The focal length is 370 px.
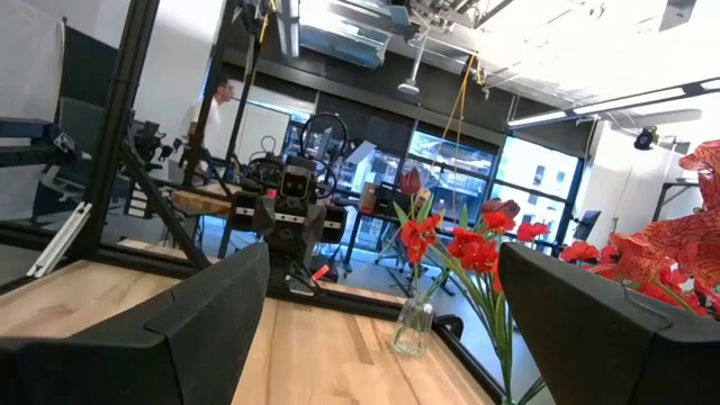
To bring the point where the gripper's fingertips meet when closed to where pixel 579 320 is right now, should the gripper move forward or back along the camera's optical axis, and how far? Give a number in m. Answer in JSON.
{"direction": "back", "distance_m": 0.034}

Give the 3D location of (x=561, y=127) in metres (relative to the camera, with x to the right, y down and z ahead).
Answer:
(2.864, -0.993, 5.069)

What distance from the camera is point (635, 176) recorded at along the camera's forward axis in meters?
4.467

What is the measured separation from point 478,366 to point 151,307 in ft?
2.294

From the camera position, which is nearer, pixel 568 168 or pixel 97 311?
pixel 97 311

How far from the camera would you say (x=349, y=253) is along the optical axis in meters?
4.483

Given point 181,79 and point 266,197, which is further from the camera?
point 181,79

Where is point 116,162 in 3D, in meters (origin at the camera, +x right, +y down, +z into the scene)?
(-0.450, -0.067, 0.676)

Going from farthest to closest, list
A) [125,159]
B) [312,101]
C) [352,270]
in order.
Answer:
[312,101] > [352,270] > [125,159]

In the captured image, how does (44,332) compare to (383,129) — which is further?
(383,129)

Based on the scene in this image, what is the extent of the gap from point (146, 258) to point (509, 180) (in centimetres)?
499.3

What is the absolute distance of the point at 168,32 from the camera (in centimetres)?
329.2

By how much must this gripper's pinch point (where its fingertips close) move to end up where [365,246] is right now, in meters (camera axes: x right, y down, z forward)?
(0.089, 0.599, 4.577)

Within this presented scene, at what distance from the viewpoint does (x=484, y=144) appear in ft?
16.537

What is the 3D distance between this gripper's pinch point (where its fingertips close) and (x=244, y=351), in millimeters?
47

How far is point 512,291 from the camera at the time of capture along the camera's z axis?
10.0 centimetres

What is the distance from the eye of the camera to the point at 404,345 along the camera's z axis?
0.654 metres

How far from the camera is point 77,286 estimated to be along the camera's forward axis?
574mm

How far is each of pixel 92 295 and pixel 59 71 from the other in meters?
3.893

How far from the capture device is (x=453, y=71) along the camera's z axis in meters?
4.942

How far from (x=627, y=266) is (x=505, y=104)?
17.060ft

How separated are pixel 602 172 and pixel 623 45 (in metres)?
1.699

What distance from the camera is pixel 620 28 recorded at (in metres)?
3.289

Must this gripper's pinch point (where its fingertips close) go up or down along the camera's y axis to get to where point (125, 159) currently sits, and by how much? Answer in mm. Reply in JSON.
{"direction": "up", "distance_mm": 92}

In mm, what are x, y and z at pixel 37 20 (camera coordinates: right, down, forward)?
(-2776, -1544, 3139)

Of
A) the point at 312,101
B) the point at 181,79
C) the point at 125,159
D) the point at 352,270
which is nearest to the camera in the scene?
the point at 125,159

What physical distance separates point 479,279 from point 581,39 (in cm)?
416.9
